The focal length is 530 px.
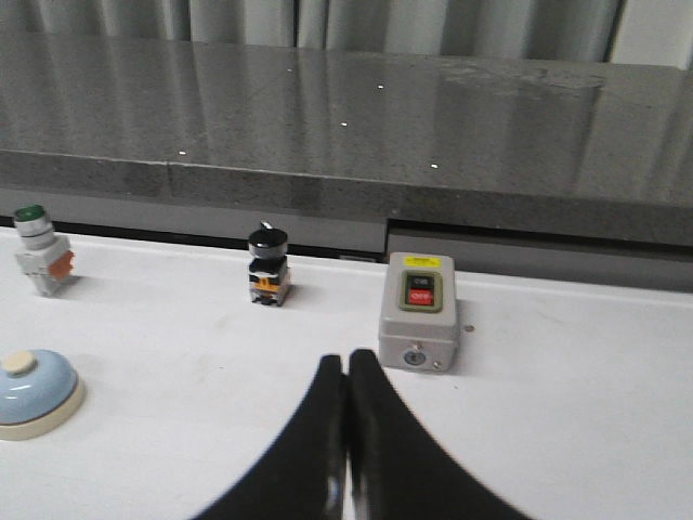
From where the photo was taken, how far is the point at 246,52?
3.251 ft

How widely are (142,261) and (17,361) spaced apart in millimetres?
198

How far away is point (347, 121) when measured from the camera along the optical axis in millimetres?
658

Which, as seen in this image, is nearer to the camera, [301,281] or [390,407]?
[390,407]

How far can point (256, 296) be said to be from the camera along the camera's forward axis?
0.486 m

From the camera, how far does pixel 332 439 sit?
7.9 centimetres

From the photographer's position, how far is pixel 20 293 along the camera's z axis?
1.636ft

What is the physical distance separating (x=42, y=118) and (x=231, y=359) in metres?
0.415

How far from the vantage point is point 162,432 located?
1.198 feet

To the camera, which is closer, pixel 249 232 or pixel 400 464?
pixel 400 464

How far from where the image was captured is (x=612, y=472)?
1.128ft

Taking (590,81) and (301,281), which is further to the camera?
(590,81)

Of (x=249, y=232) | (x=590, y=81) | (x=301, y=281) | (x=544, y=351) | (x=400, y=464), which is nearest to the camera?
(x=400, y=464)

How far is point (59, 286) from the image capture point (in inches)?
19.96

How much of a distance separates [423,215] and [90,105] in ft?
1.508

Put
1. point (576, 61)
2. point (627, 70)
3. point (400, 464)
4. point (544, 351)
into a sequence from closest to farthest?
point (400, 464) < point (544, 351) < point (627, 70) < point (576, 61)

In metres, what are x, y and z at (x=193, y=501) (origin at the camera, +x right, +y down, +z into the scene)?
(-0.090, 0.152, 0.322)

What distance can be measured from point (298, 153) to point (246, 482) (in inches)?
20.13

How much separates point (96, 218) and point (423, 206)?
0.358 m

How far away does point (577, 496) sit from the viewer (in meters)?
0.329

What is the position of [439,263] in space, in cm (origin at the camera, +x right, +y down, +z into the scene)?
(8.3, 1.4, 46.0)

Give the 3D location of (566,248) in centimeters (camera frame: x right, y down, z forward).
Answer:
(21.6, 0.1, 51.9)

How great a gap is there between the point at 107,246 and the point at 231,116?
217mm
